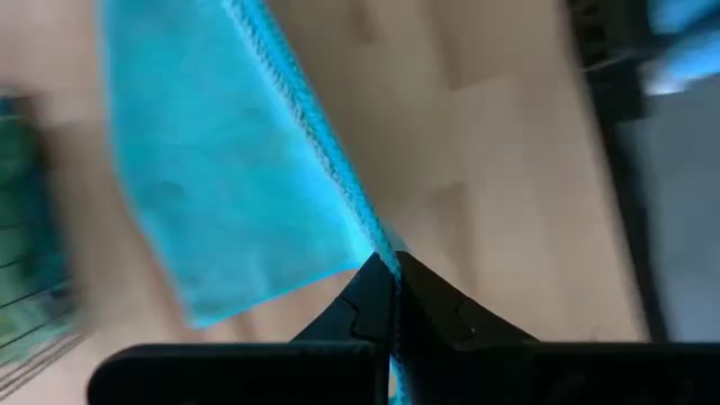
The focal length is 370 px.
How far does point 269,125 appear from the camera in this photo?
0.308 m

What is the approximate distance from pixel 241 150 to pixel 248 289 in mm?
126

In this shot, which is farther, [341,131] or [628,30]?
[341,131]

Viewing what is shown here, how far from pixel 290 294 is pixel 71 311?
22.1 cm

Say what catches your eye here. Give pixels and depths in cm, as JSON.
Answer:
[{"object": "towel", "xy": [214, 169], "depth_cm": 32.0}]

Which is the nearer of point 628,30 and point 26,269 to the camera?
point 628,30

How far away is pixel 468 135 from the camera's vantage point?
0.964 ft

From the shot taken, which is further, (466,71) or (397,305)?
(466,71)

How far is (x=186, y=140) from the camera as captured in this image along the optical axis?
32.0 cm

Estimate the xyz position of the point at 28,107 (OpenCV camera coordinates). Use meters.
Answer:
(-0.315, -0.093, 0.340)

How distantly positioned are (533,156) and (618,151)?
6.3 centimetres

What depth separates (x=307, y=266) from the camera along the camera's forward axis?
32.2cm

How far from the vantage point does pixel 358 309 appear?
6.9 centimetres

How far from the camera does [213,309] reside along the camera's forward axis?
1.119ft

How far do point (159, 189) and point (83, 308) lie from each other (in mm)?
153

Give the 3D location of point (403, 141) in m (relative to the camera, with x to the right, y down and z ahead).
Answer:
(0.034, -0.053, 0.301)

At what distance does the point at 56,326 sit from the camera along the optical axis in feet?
1.101

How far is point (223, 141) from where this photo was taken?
31.5cm
